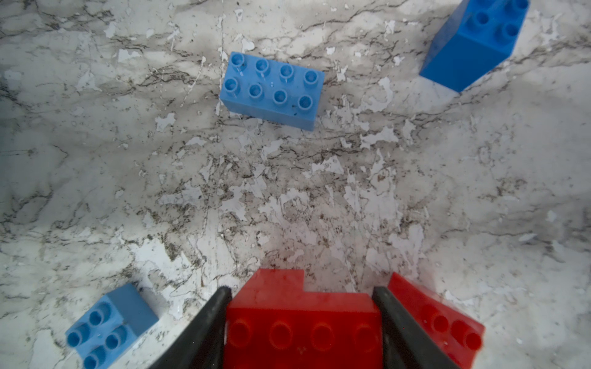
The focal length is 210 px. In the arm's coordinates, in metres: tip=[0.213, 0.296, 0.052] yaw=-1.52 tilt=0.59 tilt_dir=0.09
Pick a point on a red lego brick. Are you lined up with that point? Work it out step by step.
Red lego brick: at (303, 323)
Where the gripper would land: (298, 301)
Gap right in the image ≈ 0.002 m
Gap up in the image ≈ 0.000 m
Image right, in the arm's axes = (cos(yaw), sin(yaw)) = (cos(-1.52), sin(-1.52)) = (0.051, -0.999)
Image up, in the arm's axes = (-sin(yaw), cos(yaw)) = (0.999, 0.051)
Move = gap right * image right + gap up * image up = 0.002 * (0.051, -0.999) + 0.000 * (0.999, 0.051) = (0.000, -0.002) m
Target = tip + move = (0.213, 0.296) + (0.000, -0.002) = (0.213, 0.294) m
Length of the move = sqrt(0.000^2 + (-0.002)^2) = 0.002 m
Lined up (within 0.02 m)? 0.002 < 0.02, so yes
